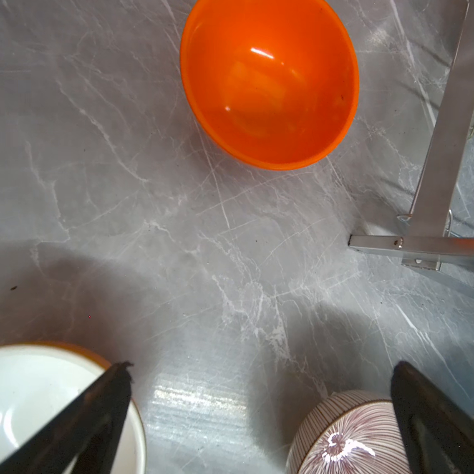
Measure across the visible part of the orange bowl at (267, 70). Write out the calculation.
Physical size ≈ 10.9 cm
Edges: (180, 72), (358, 72)
Size in the image = 358 − 180 = 178 px
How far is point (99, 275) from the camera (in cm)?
18.8
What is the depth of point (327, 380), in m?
0.228
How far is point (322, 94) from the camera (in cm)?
19.4
